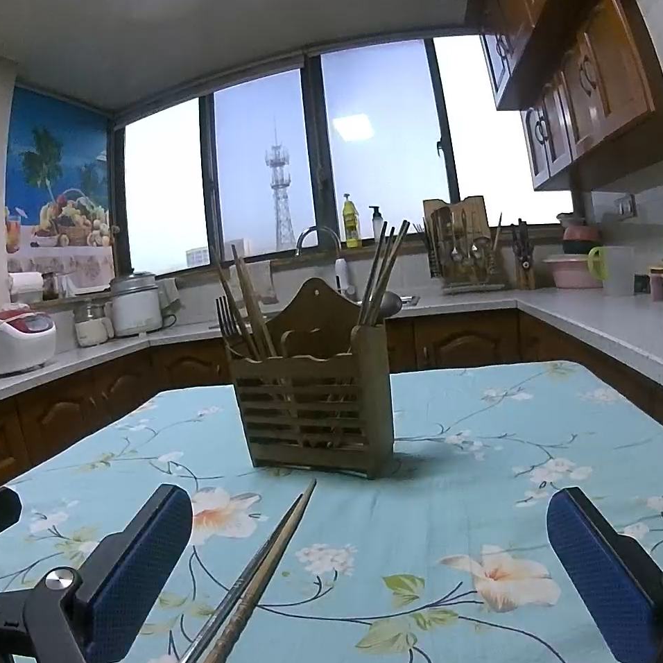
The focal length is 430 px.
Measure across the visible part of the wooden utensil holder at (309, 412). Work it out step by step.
Actual size ≈ 15.4 cm
Edge pixels: (241, 420), (390, 398)
Size in pixels = √((390 − 241)² + (420 − 398)²) = 151 px
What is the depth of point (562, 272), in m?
1.598
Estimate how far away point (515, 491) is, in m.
0.320
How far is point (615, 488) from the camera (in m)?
0.287
